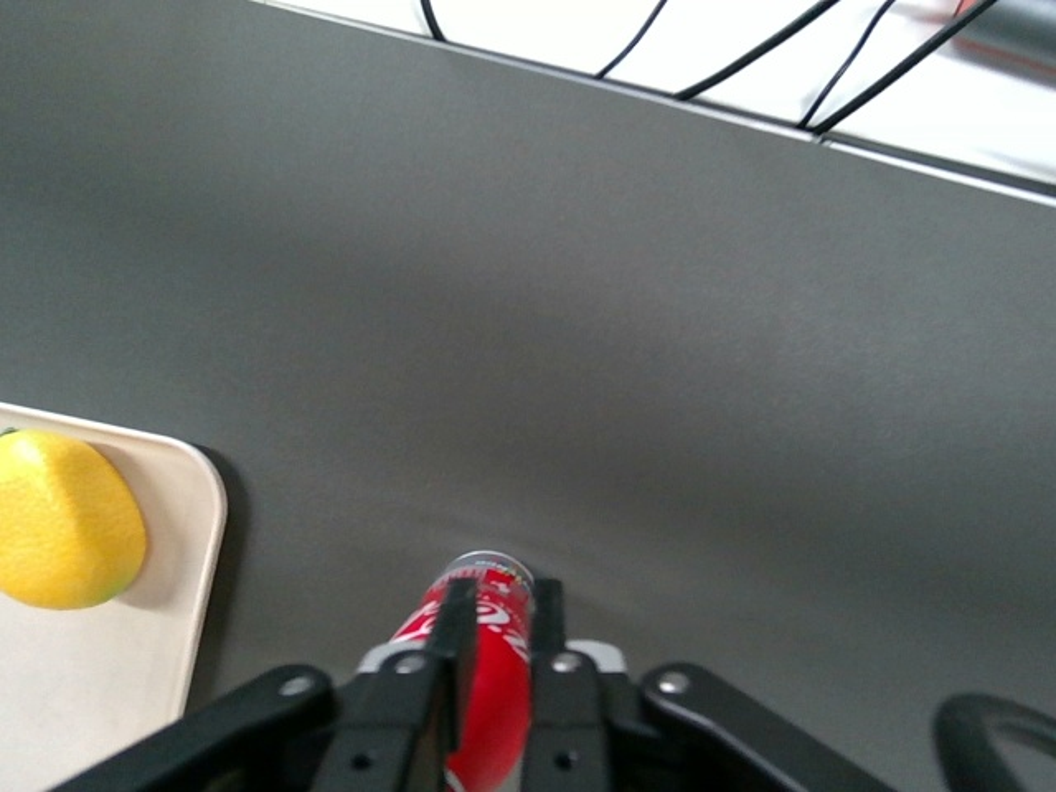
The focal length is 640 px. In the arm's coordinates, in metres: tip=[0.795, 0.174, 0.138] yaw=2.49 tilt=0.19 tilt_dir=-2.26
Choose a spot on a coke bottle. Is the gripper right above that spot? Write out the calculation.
Coke bottle: at (479, 685)
Going straight down, the gripper lands at: (515, 527)
Offset right in the picture: about -0.005 m
Offset up in the picture: about -0.016 m
Picture right, in the arm's axes = (cos(yaw), sin(yaw)) = (cos(2.49), sin(2.49)) = (-0.795, 0.606)
Picture up, in the arm's axes = (-sin(yaw), cos(yaw)) = (-0.606, -0.795)
Move = offset right * picture right + offset up * picture up = -0.005 * (-0.795, 0.606) + (-0.016) * (-0.606, -0.795) = (0.014, 0.010) m
Target = tip + move = (0.795, 0.174) + (0.014, 0.010) = (0.809, 0.184) m
Distance to move = sqrt(0.014^2 + 0.010^2) = 0.017 m
Lined up (within 0.02 m)? 0.017 < 0.02, so yes
